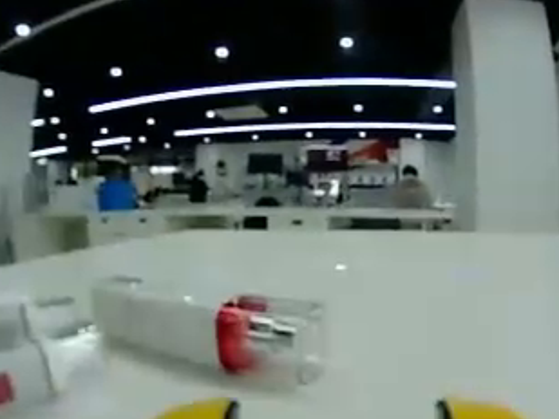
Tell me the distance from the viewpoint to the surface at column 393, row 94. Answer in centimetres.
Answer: The camera is 462.3 centimetres from the surface at column 393, row 94.
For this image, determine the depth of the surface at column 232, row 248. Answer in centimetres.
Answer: Roughly 71.9 centimetres from the viewpoint.
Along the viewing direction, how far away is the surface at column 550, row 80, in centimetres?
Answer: It's roughly 213.6 centimetres from the lens.
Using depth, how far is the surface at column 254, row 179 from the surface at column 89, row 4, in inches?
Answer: ~112.7 inches
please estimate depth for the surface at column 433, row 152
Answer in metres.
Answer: 4.432 metres, roughly.
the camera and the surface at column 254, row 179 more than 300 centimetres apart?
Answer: yes
